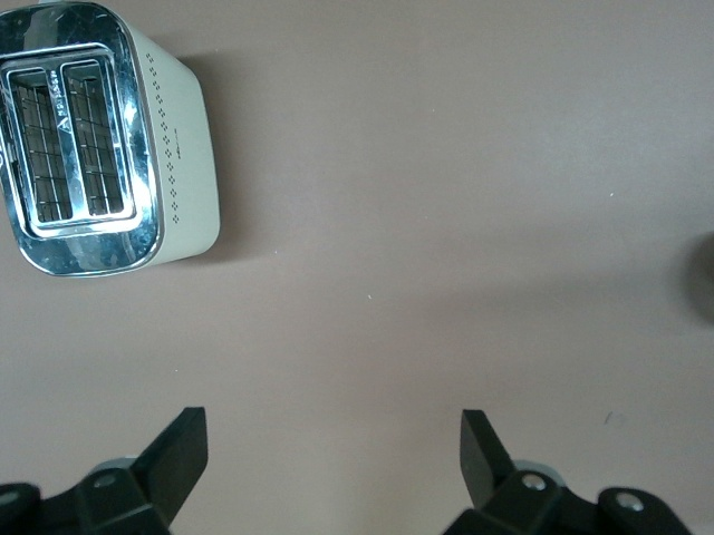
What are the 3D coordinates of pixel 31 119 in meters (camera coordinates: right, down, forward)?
(-0.328, -0.152, 0.428)

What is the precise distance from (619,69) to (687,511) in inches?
24.05

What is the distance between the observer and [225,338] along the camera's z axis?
0.604 meters

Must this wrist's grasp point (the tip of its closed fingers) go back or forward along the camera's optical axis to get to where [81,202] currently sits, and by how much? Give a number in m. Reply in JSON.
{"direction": "forward", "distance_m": 0.252}

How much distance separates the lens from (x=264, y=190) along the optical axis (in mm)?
574

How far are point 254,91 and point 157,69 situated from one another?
0.146 metres

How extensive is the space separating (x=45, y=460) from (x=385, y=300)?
565 millimetres

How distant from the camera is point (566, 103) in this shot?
0.543 metres

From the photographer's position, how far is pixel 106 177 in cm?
43.7

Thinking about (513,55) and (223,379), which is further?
(223,379)

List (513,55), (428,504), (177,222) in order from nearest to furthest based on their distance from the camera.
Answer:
(177,222) → (513,55) → (428,504)

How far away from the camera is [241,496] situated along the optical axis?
636 mm

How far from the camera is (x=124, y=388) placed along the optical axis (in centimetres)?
62.2

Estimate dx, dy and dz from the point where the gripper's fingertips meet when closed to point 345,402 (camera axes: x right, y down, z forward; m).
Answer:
(-0.011, 0.122, 0.445)

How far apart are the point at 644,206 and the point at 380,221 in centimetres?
34.1

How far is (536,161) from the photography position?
1.816ft

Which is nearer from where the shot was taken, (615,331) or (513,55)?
(513,55)

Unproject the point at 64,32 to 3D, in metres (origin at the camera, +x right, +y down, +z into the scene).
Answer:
(-0.269, -0.217, 0.389)

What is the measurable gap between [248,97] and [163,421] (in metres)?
0.472

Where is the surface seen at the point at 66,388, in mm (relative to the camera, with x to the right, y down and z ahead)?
(-430, 170, 626)

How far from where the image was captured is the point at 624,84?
1.760 feet

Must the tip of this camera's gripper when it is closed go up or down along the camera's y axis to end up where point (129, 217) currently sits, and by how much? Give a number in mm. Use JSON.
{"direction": "up", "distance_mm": 115}

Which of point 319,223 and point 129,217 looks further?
point 319,223

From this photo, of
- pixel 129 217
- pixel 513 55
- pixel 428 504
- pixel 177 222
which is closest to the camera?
pixel 129 217

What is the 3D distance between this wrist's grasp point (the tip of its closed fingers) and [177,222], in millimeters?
353

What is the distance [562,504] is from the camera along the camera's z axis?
0.327 feet

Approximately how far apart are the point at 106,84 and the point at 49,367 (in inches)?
17.44
